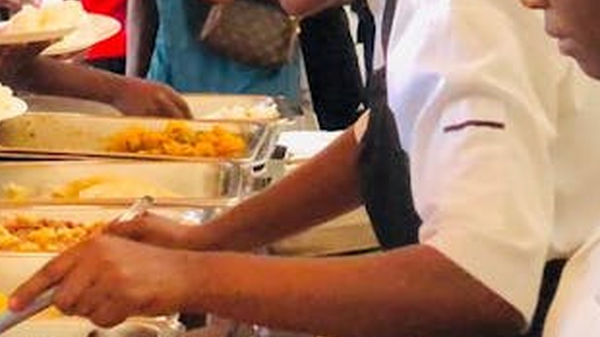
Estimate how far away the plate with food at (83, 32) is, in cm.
393.8
